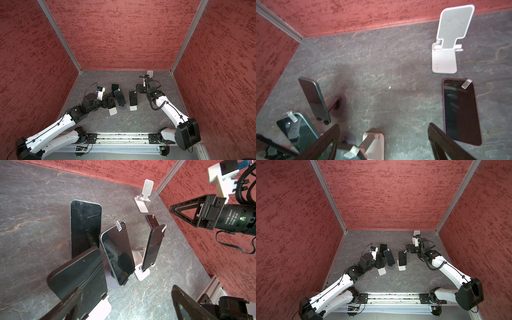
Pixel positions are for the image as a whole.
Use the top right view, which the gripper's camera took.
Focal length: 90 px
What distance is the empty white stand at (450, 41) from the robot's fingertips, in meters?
About 0.286 meters straight-line.
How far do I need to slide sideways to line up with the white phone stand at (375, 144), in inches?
From here, 0.7 inches left.
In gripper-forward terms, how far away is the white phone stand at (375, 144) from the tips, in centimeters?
9.0 centimeters or so.
